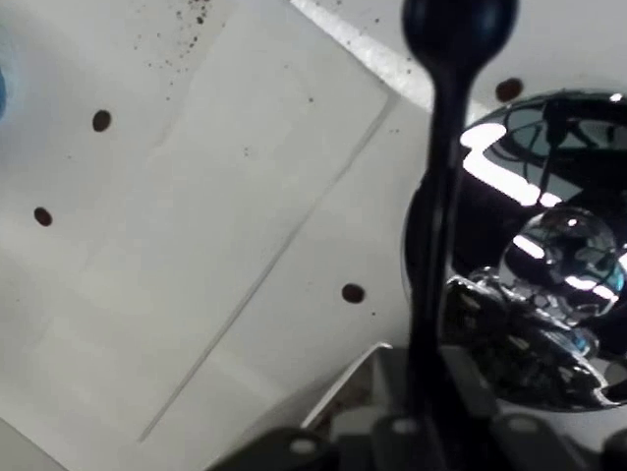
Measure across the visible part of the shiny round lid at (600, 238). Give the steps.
Physical span ~ 12.4 cm
Opposite edges: (582, 410), (616, 93)
Span in pixels = sqrt((616 - 582)**2 + (410 - 93)**2) = 319 px
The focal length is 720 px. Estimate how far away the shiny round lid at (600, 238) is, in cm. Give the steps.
Distance from the camera = focal length * physical span / span in pixels = 720 * 12.4 / 319 = 28.0 cm
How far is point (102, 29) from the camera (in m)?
0.343
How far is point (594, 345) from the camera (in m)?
0.288
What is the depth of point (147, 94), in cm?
34.4
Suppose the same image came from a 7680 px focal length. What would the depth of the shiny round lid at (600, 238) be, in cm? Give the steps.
Distance from the camera = focal length * physical span / span in pixels = 7680 * 12.4 / 319 = 298.5 cm
